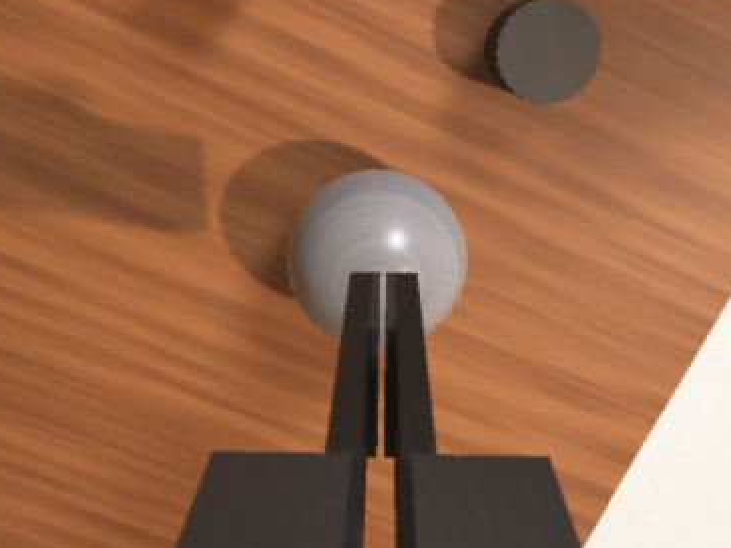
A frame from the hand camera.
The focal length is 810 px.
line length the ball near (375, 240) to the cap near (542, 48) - 5.8 centimetres
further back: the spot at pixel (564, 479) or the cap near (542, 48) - The spot at pixel (564, 479)
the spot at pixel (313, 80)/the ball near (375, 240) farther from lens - The spot at pixel (313, 80)
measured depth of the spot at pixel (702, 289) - 21.9 centimetres
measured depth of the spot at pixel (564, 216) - 21.3 centimetres
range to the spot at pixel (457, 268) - 18.3 centimetres
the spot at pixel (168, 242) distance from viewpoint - 21.6 centimetres
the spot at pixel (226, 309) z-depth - 22.1 centimetres
